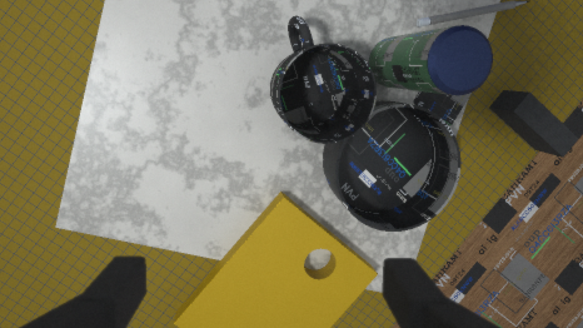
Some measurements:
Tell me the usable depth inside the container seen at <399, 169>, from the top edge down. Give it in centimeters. 5.0 cm
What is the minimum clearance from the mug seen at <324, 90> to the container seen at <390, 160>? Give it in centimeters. 0.6 cm
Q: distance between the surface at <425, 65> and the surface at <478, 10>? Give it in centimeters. 17.6 cm
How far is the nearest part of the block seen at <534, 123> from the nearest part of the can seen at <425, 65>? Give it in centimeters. 10.1 cm
